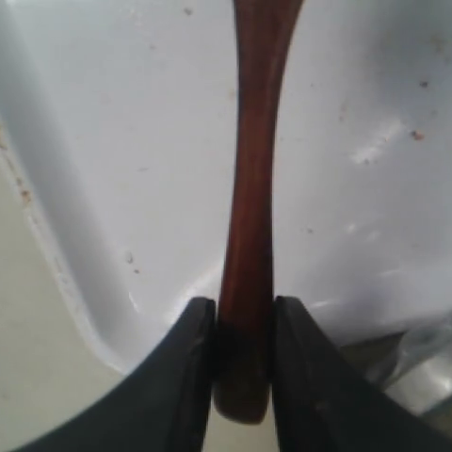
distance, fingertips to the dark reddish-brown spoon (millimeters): 74
